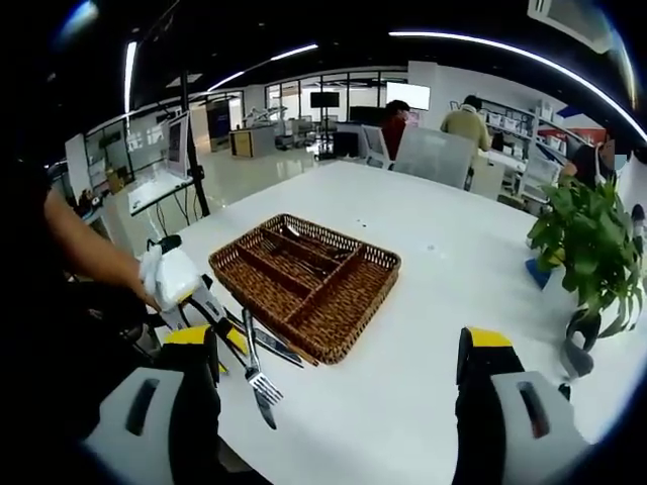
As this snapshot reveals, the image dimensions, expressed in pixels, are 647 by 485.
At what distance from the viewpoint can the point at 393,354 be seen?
30.3 centimetres

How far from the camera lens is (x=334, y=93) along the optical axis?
3828 millimetres

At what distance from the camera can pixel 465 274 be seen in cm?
44.9

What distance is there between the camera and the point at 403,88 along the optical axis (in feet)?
7.960

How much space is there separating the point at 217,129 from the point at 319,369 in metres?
7.443

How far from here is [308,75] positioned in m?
5.434

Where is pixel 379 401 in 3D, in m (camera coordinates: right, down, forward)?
(0.063, 0.242, 0.235)

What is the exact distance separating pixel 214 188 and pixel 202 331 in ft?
13.274

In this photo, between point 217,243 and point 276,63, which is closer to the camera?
point 217,243

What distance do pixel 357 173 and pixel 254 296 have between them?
86.2cm

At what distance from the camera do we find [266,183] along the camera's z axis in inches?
135.40

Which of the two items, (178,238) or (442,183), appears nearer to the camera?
(178,238)

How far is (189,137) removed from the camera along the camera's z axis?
65.8cm

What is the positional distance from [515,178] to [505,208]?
2160 mm

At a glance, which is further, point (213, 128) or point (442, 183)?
point (213, 128)

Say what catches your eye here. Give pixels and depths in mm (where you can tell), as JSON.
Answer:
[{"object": "basket", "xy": [372, 286], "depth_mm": 425}, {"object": "stand", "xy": [192, 153], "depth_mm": 702}, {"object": "fork", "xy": [261, 384], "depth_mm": 253}, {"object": "potted green plant", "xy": [586, 237]}]

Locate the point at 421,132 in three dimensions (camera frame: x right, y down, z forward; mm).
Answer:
(507, -609, 1098)

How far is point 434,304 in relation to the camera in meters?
0.384
